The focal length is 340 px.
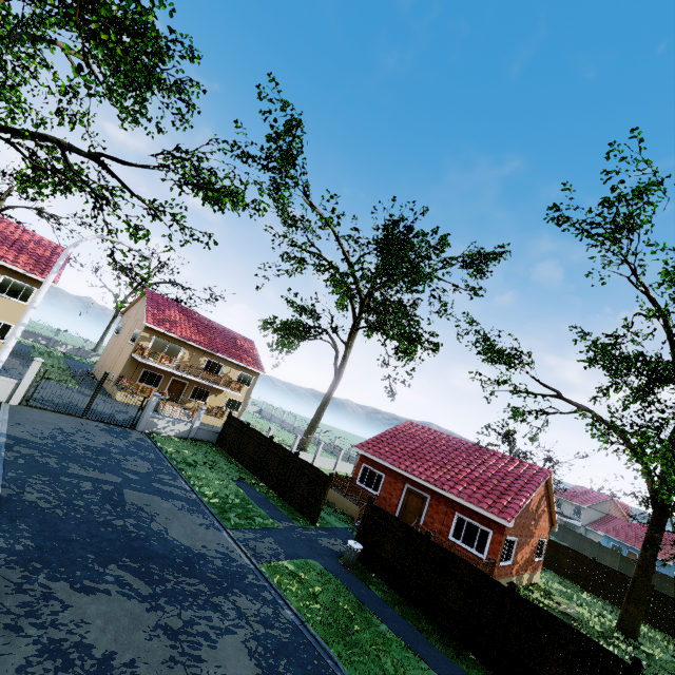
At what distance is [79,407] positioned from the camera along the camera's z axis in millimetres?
21438

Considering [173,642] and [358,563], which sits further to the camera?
[358,563]

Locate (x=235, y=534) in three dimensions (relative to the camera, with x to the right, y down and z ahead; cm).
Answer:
(-393, 760, 1304)

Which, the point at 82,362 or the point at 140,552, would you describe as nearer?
the point at 140,552

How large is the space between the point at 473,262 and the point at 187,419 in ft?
119

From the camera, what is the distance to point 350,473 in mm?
36094

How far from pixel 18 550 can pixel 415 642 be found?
36.6 ft

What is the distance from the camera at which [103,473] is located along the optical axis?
13680 millimetres

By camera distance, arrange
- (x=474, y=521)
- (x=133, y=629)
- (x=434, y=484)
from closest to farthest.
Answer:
(x=133, y=629) < (x=474, y=521) < (x=434, y=484)

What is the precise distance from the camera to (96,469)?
45.0ft

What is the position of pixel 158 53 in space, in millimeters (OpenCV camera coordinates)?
(-6940, -11034, 13102)

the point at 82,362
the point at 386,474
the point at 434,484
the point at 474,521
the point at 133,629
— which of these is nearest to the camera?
the point at 133,629

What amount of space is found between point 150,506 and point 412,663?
9955mm

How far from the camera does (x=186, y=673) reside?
21.7 feet

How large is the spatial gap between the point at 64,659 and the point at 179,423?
60.1 feet

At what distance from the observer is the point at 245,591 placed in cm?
985

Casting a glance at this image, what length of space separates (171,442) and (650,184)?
29.6 meters

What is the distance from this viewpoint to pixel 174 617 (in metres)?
7.85

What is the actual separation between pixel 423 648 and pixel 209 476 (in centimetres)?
1231

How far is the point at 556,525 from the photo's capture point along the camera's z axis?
23.5 m

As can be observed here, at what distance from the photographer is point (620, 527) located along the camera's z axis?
50.1 m

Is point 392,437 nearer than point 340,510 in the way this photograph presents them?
No

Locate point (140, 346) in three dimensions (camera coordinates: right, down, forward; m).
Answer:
(-17.01, 0.78, 29.19)
